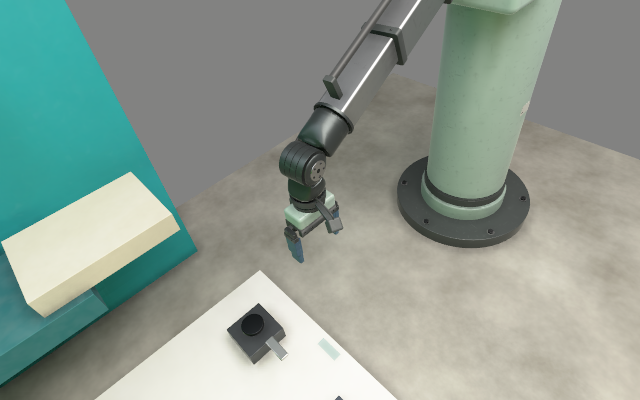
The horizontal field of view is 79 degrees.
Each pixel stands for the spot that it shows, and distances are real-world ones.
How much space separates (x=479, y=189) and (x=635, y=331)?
575mm

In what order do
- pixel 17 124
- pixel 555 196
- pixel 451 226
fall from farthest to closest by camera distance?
pixel 555 196 > pixel 451 226 > pixel 17 124

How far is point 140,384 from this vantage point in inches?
42.94

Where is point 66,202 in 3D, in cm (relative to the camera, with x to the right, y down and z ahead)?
(-68.1, 0.7, 103.9)

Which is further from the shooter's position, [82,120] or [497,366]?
[497,366]

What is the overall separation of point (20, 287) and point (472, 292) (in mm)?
1191

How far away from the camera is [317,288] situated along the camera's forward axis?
1.293 meters

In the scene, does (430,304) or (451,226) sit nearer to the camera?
(430,304)

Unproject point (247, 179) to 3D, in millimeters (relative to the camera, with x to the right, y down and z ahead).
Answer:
(-323, -91, 1725)

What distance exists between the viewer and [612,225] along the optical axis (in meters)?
1.350

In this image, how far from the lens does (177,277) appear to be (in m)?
1.384

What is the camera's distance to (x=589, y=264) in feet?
4.106

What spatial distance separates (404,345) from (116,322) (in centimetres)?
93.2

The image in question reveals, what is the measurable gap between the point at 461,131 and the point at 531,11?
1.168 feet

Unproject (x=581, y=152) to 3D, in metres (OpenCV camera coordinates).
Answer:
(1.100, -0.200, 1.626)

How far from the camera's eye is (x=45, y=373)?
3.871 feet

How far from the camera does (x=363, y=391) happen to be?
1017mm

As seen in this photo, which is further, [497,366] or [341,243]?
[341,243]

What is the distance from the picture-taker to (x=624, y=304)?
1.146 metres

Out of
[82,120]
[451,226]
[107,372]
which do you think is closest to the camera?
[82,120]

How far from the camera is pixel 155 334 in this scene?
4.049ft

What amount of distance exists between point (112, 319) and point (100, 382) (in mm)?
208

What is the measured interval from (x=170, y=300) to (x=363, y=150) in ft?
3.361
